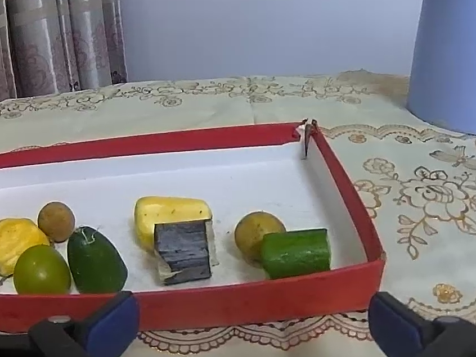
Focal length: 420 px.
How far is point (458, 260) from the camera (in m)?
0.254
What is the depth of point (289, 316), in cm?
21.2
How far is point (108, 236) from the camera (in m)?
0.281
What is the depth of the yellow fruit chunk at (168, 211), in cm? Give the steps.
True span ≈ 4.4 cm
Edge pixels: (135, 230), (193, 198)
Span in the image = √((193 - 135)² + (230 - 198)²) = 66 px
Depth = focal length × true span / span in the image = 420 × 4.4 / 66 = 28.0 cm
